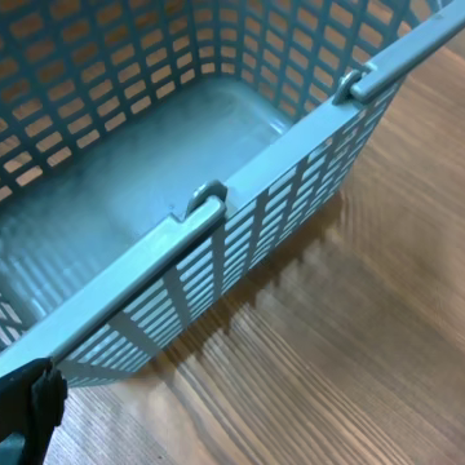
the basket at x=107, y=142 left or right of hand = left
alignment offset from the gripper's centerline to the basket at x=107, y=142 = left: 18.8cm / down: 4.5cm
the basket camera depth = 48.1cm
